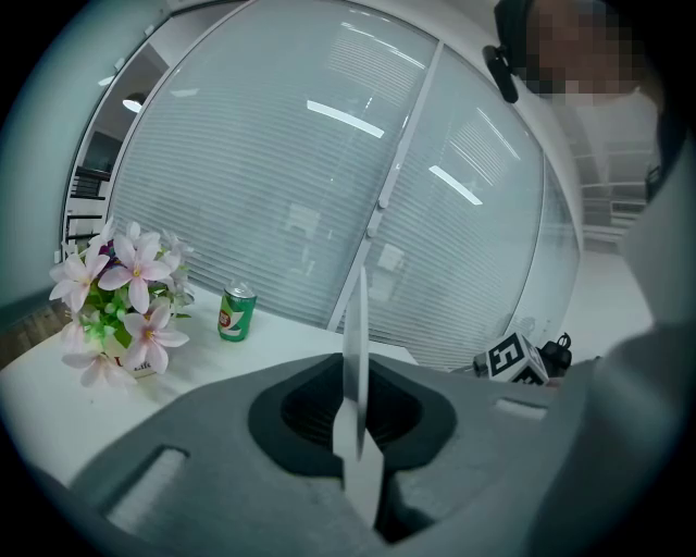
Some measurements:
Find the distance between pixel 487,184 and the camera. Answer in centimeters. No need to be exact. About 57 cm from the camera.
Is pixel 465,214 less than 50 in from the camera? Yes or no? Yes
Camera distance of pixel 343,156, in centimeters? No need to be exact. Close to 45 cm.
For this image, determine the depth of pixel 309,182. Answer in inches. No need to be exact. It's roughly 18 in from the lens.
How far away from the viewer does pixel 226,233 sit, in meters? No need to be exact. Roughly 0.43 m.
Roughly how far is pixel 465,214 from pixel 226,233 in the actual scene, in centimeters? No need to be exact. Looks like 88 cm.
